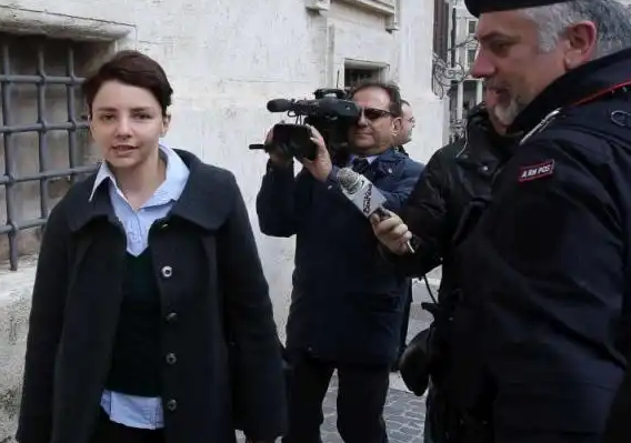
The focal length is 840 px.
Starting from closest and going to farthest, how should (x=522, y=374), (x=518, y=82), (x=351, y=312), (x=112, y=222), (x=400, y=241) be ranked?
(x=522, y=374), (x=518, y=82), (x=112, y=222), (x=400, y=241), (x=351, y=312)

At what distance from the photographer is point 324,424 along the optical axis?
475 cm

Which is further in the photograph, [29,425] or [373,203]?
[373,203]

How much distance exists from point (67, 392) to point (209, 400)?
0.39 metres

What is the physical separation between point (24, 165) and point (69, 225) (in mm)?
1942

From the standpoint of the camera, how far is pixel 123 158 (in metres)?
2.39

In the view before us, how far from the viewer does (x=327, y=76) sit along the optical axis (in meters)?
6.73

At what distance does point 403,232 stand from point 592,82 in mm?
1148

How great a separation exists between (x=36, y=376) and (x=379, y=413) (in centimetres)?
152

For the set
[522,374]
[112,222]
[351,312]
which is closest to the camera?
[522,374]

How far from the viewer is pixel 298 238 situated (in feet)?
12.0

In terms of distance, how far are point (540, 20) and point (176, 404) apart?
4.48 feet

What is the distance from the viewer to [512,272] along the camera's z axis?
1521mm

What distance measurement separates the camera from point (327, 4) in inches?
259

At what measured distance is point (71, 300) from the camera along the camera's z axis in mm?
2323

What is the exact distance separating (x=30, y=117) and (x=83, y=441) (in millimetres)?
2278

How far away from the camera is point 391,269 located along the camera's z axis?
3.41 m

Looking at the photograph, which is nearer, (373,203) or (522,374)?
(522,374)

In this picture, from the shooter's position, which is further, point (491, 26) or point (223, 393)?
point (223, 393)

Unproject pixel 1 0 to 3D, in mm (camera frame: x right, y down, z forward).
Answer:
(-1308, -920, 3533)

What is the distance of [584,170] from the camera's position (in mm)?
1519

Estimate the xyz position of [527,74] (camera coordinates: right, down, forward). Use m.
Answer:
(0.46, -0.32, 1.83)

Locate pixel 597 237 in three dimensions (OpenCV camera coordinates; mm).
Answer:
(490, 27, 1467)
